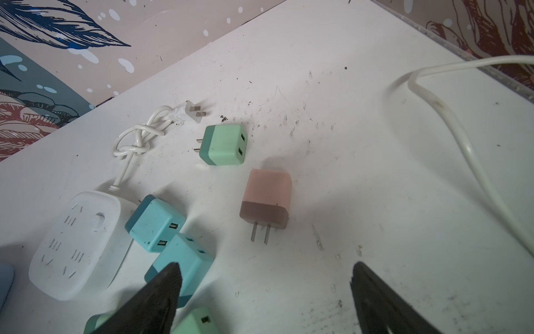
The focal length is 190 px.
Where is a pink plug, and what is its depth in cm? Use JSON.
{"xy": [266, 199], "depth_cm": 16.7}
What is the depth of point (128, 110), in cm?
33.4
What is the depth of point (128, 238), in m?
0.21
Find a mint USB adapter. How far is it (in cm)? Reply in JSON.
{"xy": [224, 145], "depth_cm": 20.6}
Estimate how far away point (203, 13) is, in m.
0.35
